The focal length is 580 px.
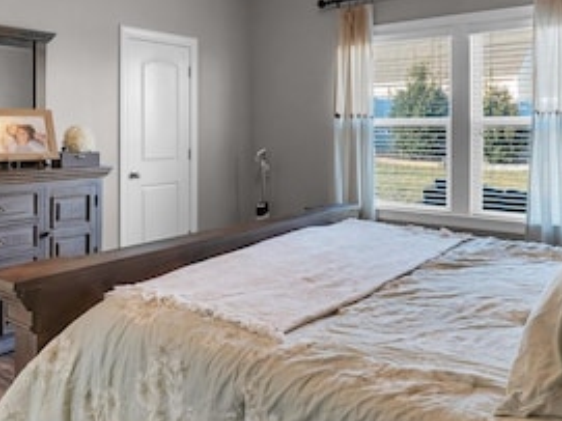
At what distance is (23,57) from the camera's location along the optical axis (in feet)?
11.2

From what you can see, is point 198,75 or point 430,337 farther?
point 198,75

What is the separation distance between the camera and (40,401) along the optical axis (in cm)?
161

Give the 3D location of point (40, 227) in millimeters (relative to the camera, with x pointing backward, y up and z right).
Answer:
(-3276, -90, -1410)

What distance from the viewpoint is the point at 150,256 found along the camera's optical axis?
2.00 meters

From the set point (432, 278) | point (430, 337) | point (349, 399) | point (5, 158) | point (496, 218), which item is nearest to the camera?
point (349, 399)

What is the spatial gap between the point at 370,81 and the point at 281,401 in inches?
136

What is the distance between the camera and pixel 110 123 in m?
4.11

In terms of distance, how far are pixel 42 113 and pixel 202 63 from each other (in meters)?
1.69

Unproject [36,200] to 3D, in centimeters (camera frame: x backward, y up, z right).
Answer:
(-323, 7, -142)

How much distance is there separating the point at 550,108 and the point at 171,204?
281cm

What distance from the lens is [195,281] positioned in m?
1.84

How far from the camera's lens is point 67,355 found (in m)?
1.60

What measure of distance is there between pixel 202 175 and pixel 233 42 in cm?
123

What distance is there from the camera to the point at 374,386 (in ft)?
4.06

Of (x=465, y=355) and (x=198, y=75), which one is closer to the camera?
(x=465, y=355)

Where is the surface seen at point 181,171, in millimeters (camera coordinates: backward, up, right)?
(-4720, 341, -841)

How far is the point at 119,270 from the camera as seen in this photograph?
1890 millimetres

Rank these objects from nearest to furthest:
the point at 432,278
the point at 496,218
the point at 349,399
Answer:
the point at 349,399
the point at 432,278
the point at 496,218

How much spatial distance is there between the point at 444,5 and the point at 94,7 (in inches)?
98.7

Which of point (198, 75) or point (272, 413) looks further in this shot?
point (198, 75)

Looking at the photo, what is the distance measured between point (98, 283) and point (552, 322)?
50.3 inches

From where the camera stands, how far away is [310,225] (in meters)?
2.97
